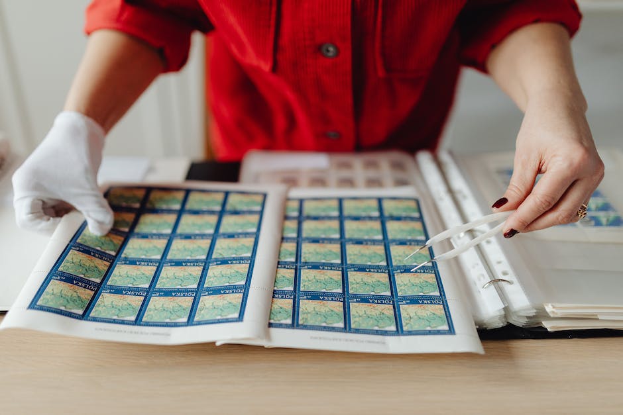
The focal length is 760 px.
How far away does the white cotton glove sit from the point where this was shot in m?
0.738 metres
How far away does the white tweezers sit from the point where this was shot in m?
0.704 metres
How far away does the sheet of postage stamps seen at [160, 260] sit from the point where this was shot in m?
0.708 metres
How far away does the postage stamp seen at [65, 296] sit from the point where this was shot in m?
0.649 metres
